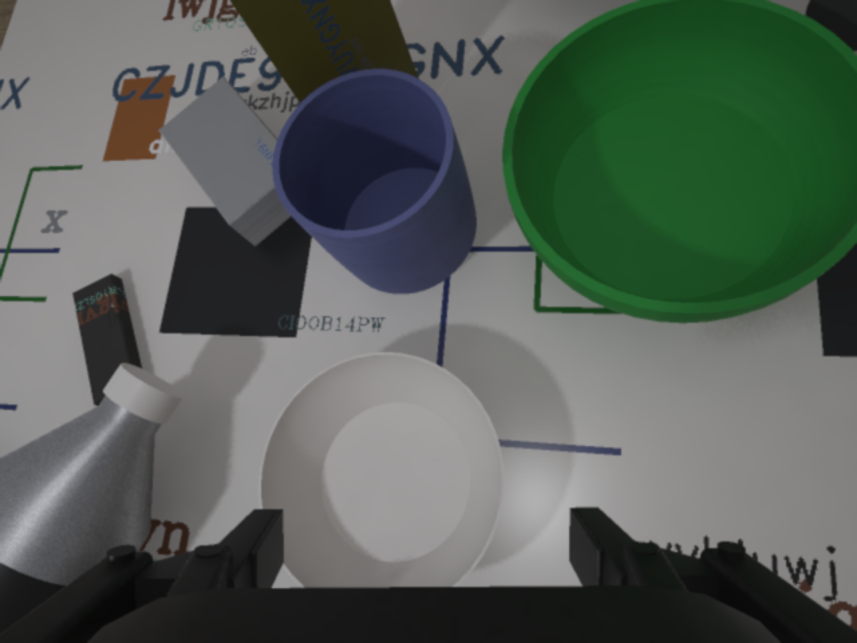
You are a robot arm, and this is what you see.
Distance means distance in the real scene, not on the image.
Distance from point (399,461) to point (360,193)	13.5 centimetres
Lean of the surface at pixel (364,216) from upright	90 deg
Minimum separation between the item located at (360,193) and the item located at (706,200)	1.6 centimetres
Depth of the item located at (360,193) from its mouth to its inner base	6.8 centimetres
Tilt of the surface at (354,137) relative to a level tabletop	89 deg
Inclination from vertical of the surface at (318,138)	0 deg
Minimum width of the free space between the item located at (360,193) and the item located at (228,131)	1.7 centimetres
